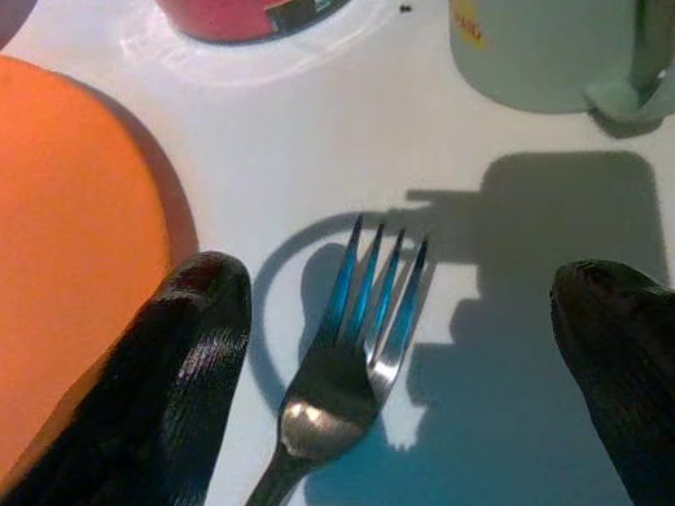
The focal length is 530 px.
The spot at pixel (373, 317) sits 0.154 m from the camera.
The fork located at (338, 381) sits 0.145 m from the camera.
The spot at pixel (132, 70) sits 0.241 m from the camera.
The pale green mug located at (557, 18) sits 0.133 m from the camera.
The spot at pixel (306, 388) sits 0.145 m from the camera.
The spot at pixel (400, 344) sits 0.146 m from the camera.
